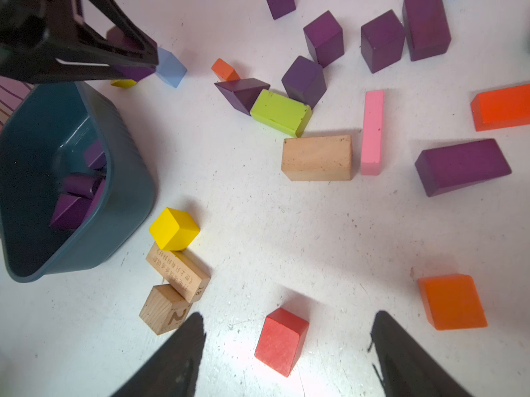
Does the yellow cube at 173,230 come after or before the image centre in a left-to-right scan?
before
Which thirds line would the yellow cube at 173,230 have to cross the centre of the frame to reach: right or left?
right
